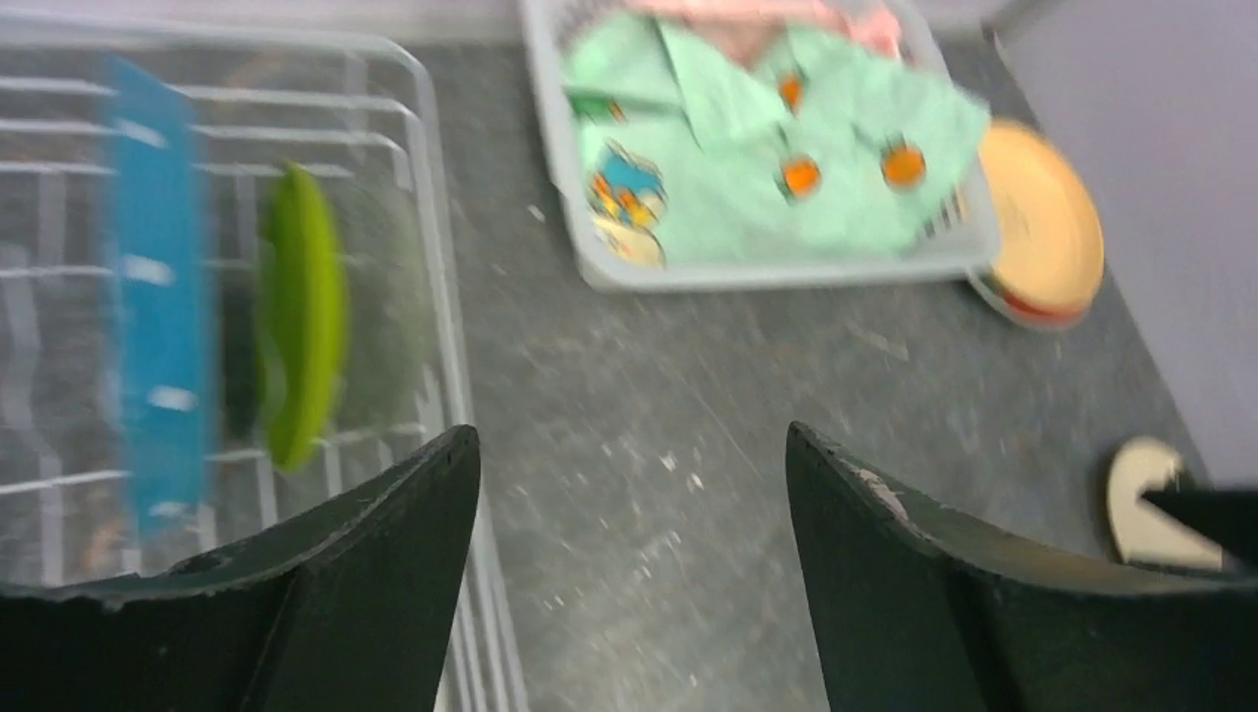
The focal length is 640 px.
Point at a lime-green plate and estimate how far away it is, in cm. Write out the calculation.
Pixel: (301, 349)
Edges: (301, 166), (301, 467)
Apparent span = 467 - 166 = 301 px
True span ≈ 13.7 cm
Depth = focal length × true span / apparent span = 640 × 13.7 / 301 = 29.1 cm
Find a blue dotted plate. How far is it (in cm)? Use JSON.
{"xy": [156, 371], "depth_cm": 21.0}
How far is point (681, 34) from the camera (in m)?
0.475
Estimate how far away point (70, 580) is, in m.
0.313
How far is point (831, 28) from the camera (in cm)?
52.5
